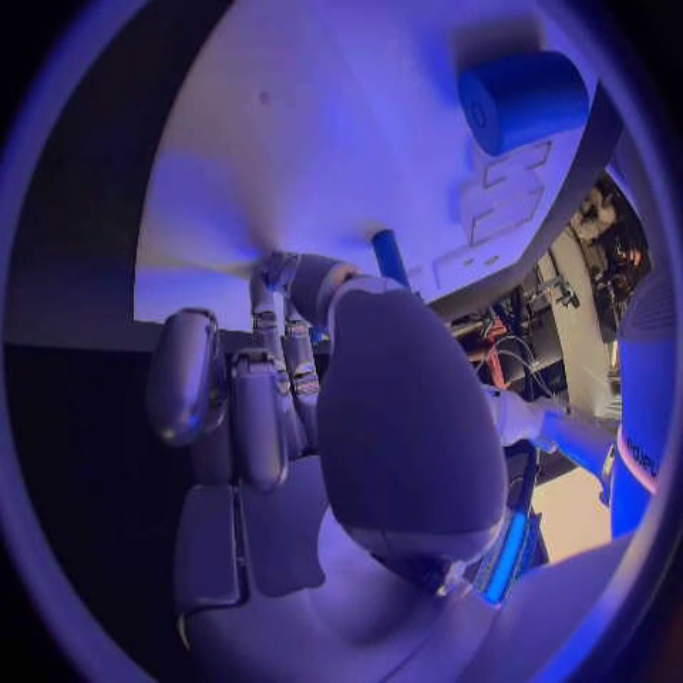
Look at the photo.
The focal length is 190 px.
Compared to point <416, 177>, how much farther from the lens is point <423, 228>, in cm?
roughly 4.2 cm
4.4 cm: is point <377, 207> farther than that from the camera? Reply YES or NO.
YES
So how far away from us is point <366, 188> in this picture, in cm?
roughly 8.8 cm
